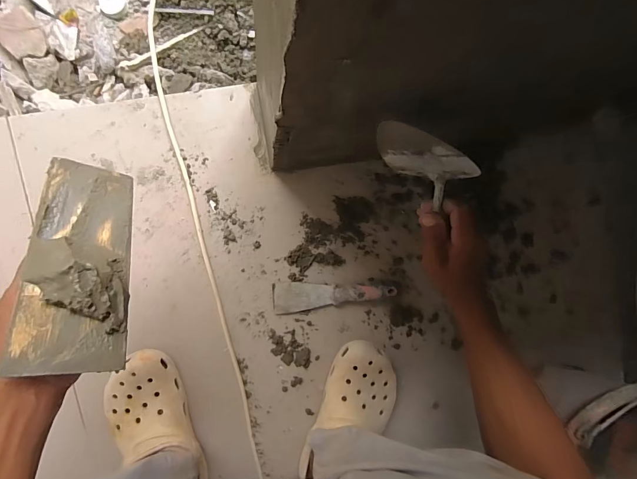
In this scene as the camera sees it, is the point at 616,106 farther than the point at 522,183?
No

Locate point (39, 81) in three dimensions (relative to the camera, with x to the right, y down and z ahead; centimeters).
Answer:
(-45.7, -25.7, 53.8)

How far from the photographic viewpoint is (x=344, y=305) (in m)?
0.541

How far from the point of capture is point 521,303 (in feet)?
1.939

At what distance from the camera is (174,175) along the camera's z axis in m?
0.496

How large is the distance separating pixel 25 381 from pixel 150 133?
0.366 m

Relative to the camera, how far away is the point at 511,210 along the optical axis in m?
0.581

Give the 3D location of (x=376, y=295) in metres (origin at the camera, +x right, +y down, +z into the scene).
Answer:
(0.086, 0.087, 0.519)

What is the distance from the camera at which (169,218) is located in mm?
496

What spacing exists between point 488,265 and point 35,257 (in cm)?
59.1

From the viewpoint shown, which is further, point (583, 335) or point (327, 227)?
point (583, 335)

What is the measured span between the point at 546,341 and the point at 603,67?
0.408 meters

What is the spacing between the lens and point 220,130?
507 mm

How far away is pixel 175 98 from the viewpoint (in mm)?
492

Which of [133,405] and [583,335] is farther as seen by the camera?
[583,335]

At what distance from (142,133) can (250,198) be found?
7.18 inches

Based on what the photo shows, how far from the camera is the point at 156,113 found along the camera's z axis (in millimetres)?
491

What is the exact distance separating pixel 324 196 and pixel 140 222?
0.278 m

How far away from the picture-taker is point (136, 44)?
0.536 meters

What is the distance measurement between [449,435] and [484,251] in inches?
12.29

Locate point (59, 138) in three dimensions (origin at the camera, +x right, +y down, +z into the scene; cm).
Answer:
(-37.7, -14.5, 47.4)
